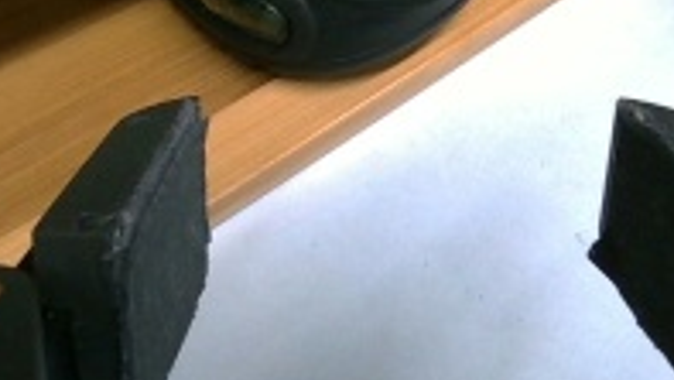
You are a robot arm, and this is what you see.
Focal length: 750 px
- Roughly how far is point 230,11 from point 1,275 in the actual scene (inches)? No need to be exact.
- Around 4 in.
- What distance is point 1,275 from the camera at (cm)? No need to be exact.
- Point 1,275 sits about 7 cm away.
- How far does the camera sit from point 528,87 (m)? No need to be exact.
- Approximately 0.19 m.
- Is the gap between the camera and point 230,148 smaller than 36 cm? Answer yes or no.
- Yes
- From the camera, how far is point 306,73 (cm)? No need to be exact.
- 17 cm from the camera.
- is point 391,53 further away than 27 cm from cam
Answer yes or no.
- No
